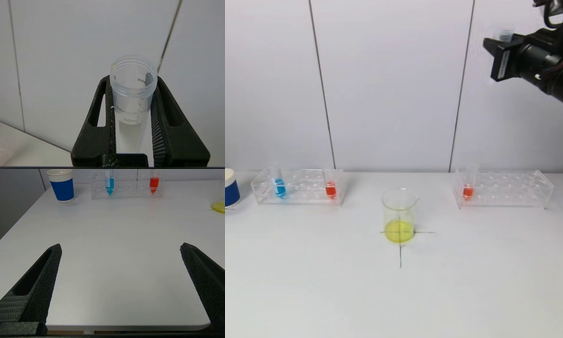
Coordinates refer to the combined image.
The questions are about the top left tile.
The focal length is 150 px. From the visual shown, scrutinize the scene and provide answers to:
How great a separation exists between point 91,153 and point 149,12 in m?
0.284

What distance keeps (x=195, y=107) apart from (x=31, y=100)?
1.576 ft

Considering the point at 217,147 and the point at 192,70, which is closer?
the point at 192,70

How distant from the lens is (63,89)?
1.447 ft

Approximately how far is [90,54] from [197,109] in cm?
27.9

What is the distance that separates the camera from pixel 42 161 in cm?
48.4

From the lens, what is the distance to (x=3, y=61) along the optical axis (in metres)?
0.472

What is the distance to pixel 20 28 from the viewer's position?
1.335 feet

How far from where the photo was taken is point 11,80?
49.4 cm

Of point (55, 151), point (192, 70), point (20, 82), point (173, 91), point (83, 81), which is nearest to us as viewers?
point (192, 70)

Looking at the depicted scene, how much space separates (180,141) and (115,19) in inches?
11.27

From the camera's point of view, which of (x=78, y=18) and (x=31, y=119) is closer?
(x=78, y=18)

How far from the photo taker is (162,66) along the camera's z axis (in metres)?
0.325

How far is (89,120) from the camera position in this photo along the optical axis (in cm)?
11.3

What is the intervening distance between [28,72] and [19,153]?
265 millimetres

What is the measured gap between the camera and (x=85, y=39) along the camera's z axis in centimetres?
35.9

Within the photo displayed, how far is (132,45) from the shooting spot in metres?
0.328

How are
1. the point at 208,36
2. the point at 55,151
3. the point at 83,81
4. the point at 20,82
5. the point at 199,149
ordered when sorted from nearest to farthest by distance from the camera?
the point at 199,149
the point at 208,36
the point at 83,81
the point at 20,82
the point at 55,151

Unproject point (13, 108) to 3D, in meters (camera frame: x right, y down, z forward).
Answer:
(-0.351, 0.083, 0.549)

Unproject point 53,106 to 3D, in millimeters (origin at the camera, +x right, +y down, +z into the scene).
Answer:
(-185, 70, 482)

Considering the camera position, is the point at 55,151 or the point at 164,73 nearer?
the point at 164,73

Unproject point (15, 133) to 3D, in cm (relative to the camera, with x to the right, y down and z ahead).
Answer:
(-35.1, 18.0, 56.3)

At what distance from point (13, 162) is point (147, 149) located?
405 millimetres
